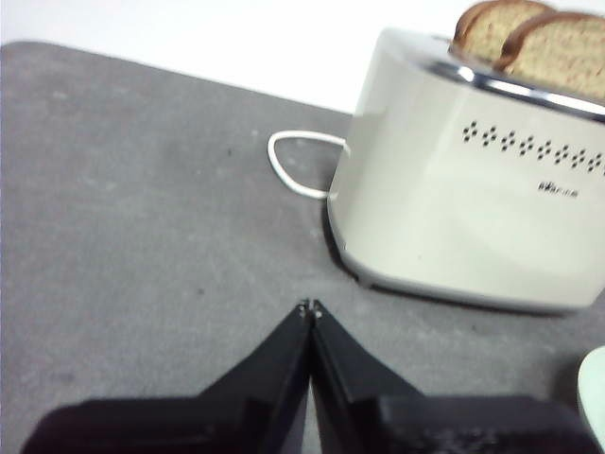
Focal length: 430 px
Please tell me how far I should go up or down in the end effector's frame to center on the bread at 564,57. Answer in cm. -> 7.8 centimetres up.
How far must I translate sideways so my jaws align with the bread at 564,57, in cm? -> 16.8 centimetres to the right.
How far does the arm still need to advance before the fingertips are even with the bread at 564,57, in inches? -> Approx. 7.5 inches.
